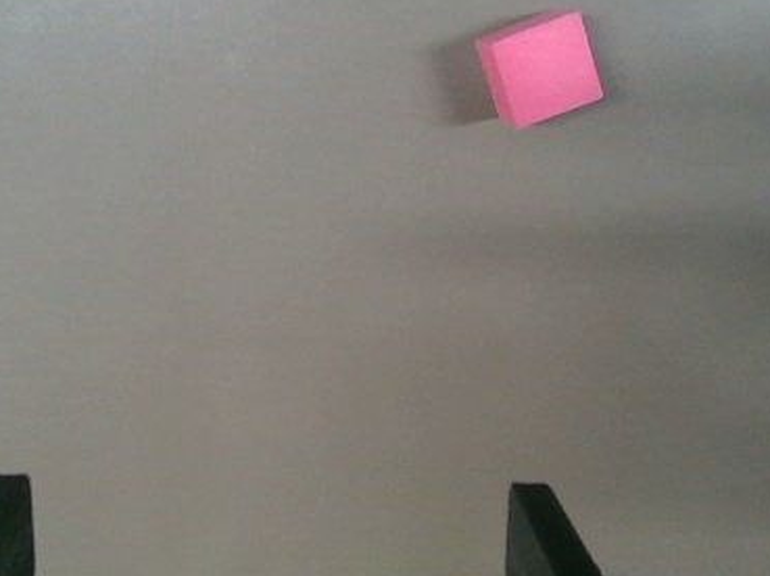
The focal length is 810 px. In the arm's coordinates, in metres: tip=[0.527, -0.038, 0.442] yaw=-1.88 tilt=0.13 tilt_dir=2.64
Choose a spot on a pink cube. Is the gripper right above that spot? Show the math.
Pink cube: at (539, 67)
Spot straight below the gripper: (323, 176)
Gap right in the image ≈ 0.142 m
Gap up in the image ≈ 0.079 m
Image right, in the arm's axes = (cos(yaw), sin(yaw)) = (cos(-1.88), sin(-1.88)) = (-0.304, -0.953)
Image up, in the arm's axes = (-sin(yaw), cos(yaw)) = (0.953, -0.304)
Move = gap right * image right + gap up * image up = 0.142 * (-0.304, -0.953) + 0.079 * (0.953, -0.304) = (0.032, -0.159) m
Goal = tip + move = (0.527, -0.038) + (0.032, -0.159) = (0.559, -0.197) m
Distance to move = sqrt(0.032^2 + (-0.159)^2) = 0.162 m
Lined up (within 0.02 m)? 0.162 >= 0.02, so no
